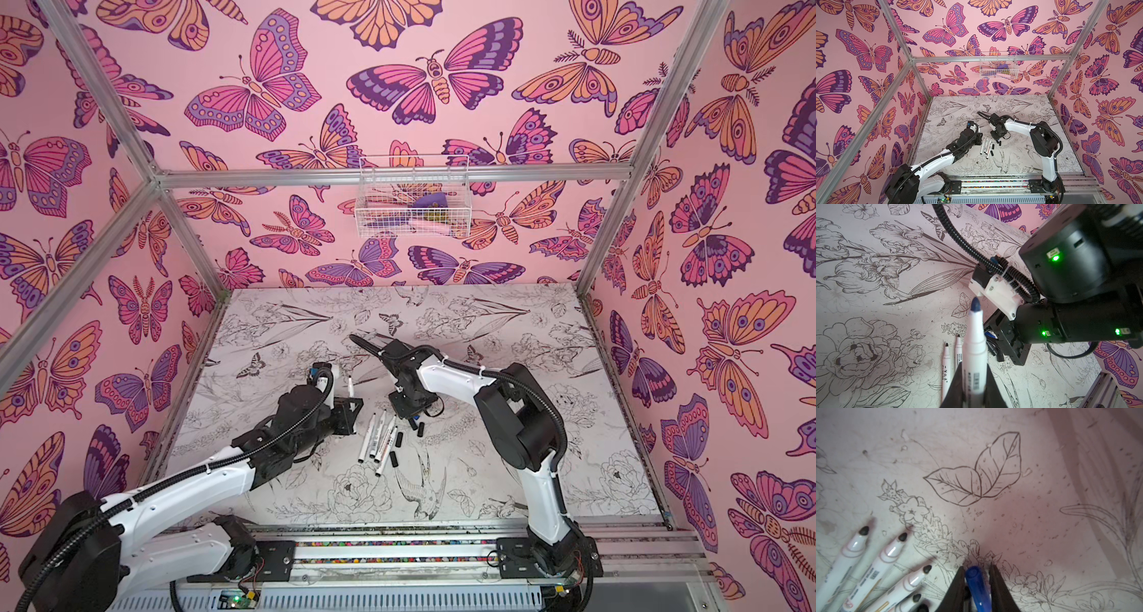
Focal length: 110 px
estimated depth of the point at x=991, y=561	9 cm.
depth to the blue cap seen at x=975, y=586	9 cm.
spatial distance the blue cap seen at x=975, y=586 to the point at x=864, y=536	9 cm.
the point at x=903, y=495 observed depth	8 cm.
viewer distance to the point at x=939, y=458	7 cm.
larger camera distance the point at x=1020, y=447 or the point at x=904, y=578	The point at x=904, y=578.
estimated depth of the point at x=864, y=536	8 cm.
